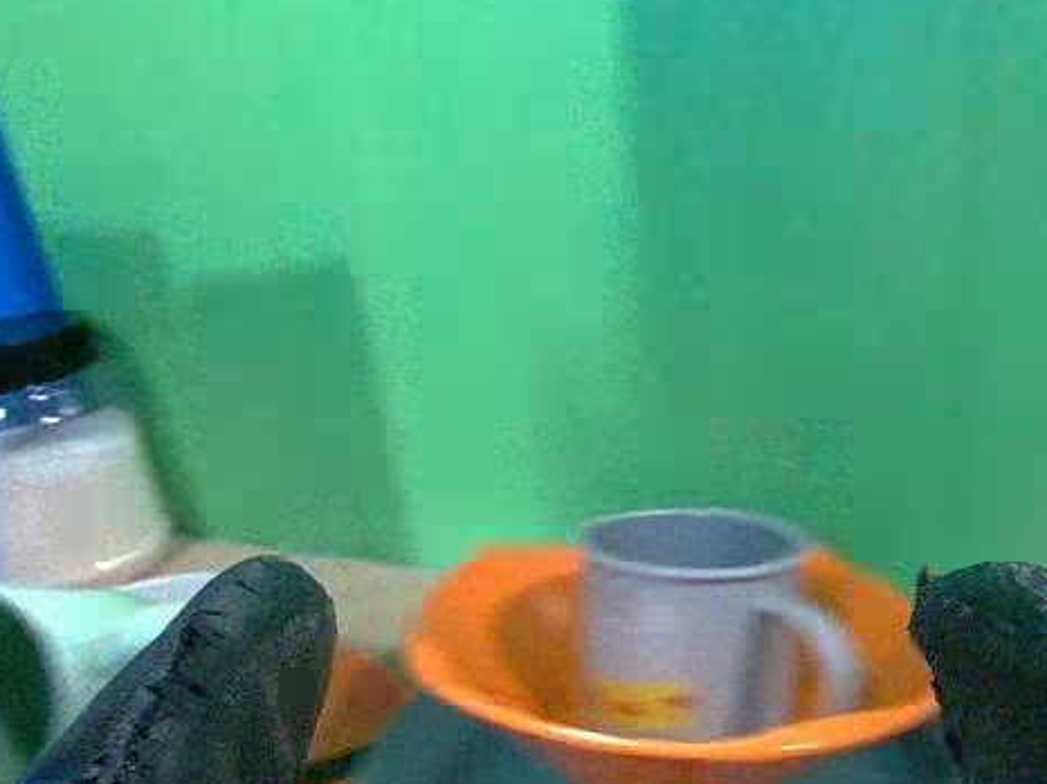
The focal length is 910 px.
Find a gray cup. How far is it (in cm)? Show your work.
Position in the image: (697, 614)
Edge pixels: (585, 625), (841, 625)
Apparent span = 841 - 585 = 256 px
Actual span ≈ 7.8 cm
Depth = focal length · actual span / apparent span = 910 · 7.8 / 256 = 27.7 cm
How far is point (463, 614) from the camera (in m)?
0.334
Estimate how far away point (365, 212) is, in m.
0.432
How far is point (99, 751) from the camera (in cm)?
6.5
